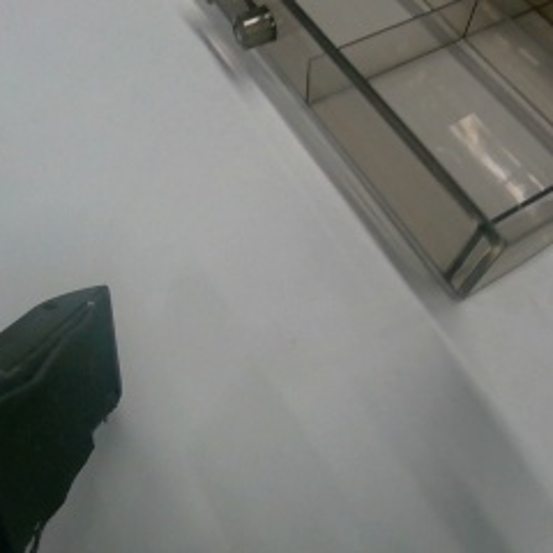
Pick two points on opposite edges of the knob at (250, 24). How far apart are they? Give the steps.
Physical size ≈ 1.3 cm
Opposite edges: (233, 24), (275, 24)
Apparent size = 275 − 233 = 42 px
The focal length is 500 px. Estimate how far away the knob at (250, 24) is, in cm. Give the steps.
Distance = focal length × physical size / apparent size = 500 × 1.3 / 42 = 15.5 cm
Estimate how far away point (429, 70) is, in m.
0.17
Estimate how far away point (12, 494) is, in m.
0.06
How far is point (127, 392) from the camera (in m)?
0.12
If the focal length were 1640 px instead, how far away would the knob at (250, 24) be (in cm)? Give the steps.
Distance = focal length × physical size / apparent size = 1640 × 1.3 / 42 = 50.8 cm
